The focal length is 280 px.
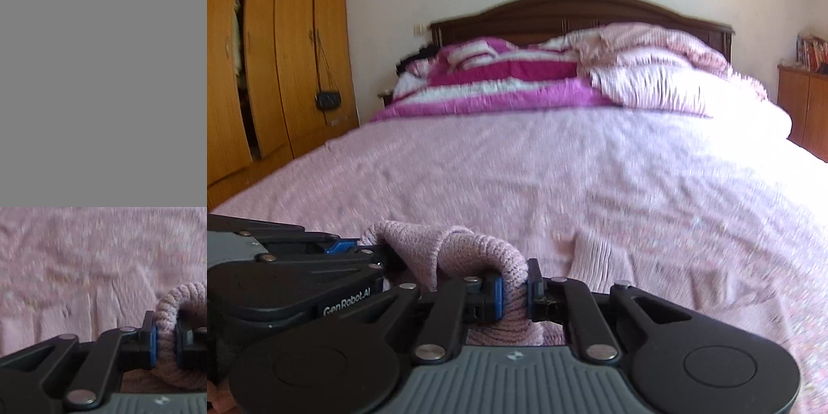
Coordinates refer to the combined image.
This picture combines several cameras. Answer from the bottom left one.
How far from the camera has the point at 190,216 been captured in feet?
1.049

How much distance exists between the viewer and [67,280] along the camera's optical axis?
27.0 centimetres

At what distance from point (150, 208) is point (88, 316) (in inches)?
8.40

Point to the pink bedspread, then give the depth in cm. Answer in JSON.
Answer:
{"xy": [121, 214], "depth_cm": 35.9}

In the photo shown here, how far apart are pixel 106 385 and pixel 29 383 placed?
0.068 ft

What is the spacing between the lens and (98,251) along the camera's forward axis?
0.298 m

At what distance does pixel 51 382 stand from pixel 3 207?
0.512m

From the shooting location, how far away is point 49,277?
282mm

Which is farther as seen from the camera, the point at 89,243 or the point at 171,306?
the point at 89,243

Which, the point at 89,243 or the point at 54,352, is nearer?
the point at 54,352

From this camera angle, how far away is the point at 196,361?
0.327ft

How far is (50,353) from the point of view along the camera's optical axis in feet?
0.300

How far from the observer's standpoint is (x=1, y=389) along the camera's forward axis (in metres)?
0.070

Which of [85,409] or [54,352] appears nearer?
[85,409]

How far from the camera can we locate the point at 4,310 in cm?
25.3

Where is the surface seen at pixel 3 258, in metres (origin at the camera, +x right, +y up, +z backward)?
(-0.129, 0.059, -0.334)

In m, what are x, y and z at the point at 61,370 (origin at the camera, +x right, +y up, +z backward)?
(-0.014, -0.019, -0.087)

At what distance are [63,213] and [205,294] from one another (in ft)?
1.070
